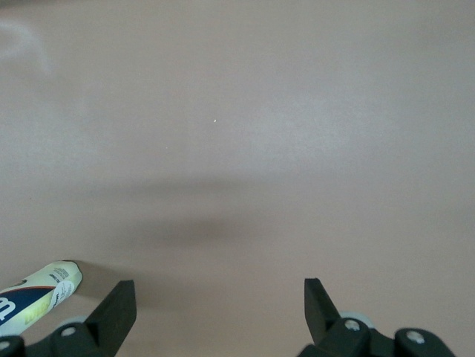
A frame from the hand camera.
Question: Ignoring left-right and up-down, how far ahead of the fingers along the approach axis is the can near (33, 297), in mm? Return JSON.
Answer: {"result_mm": 272}

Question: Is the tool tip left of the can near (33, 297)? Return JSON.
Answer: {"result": false}

